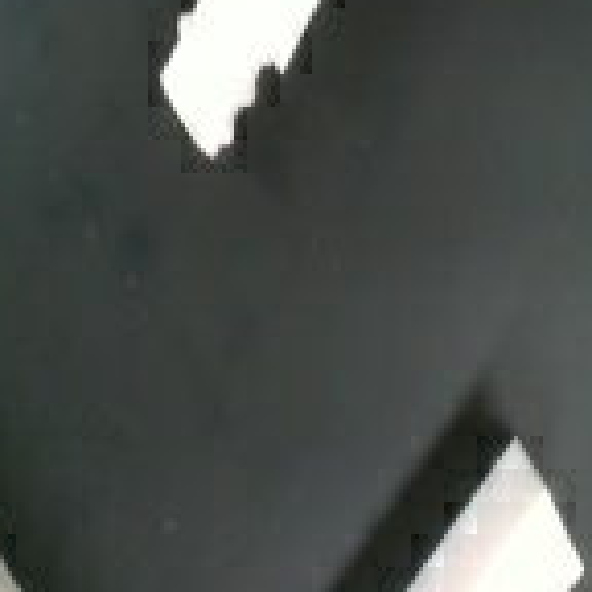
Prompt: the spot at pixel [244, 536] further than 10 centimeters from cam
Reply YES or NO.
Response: YES.

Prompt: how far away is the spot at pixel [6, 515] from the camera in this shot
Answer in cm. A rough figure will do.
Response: 23

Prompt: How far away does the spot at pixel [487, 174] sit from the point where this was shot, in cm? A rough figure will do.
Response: 22

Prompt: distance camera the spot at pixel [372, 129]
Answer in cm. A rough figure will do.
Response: 22

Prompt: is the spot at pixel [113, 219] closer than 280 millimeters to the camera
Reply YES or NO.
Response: YES.

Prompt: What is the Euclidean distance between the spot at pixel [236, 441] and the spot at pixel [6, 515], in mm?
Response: 77

